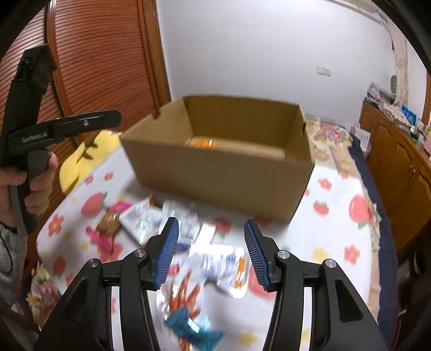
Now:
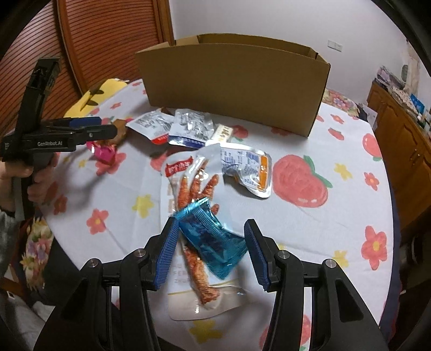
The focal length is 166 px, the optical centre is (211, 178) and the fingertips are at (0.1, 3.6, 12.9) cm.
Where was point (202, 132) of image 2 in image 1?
[188, 232]
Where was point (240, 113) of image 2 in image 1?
[223, 204]
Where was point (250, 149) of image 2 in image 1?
[230, 251]
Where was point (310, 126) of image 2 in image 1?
[293, 211]
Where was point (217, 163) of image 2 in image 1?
[199, 275]
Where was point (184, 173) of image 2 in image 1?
[173, 281]
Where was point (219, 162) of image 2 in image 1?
[200, 273]
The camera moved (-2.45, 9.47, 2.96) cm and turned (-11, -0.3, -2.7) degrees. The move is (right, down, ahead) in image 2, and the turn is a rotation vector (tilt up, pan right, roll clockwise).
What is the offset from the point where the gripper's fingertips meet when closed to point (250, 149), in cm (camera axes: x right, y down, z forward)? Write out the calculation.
In image 1: (230, 251)
Lens distortion: too large to triangulate
Depth by eye ~ 19.5 cm
Right of the camera ~ 4.8 cm
Down from the camera ~ -3.5 cm
Offset = (right, down, depth) - fingertips = (4.8, -3.5, 19.5) - (0.1, 3.6, 12.9) = (4.7, -7.1, 6.6) cm
Is that point where the fingertips would close? no
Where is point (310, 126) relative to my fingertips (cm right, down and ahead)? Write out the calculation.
In image 1: (293, 211)
Lens distortion: too large to triangulate
Depth by eye ~ 20.4 cm
Right of the camera ~ 14.6 cm
Down from the camera ~ -7.7 cm
Offset = (right, down, depth) - fingertips = (14.6, -7.7, 20.4) - (0.1, 3.6, 12.9) = (14.5, -11.3, 7.5) cm
Is that point where the fingertips would close? no
